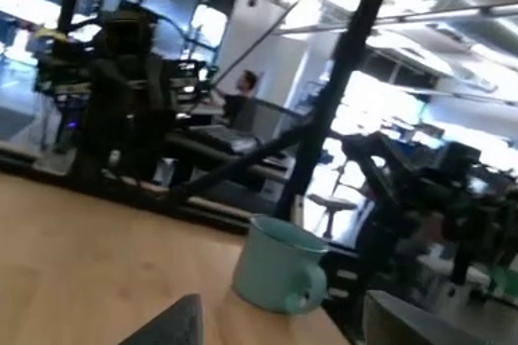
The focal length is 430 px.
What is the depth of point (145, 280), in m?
0.505
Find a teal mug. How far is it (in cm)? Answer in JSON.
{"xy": [280, 277], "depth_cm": 52.9}
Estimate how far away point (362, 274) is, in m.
0.871
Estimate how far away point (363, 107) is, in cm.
486.1
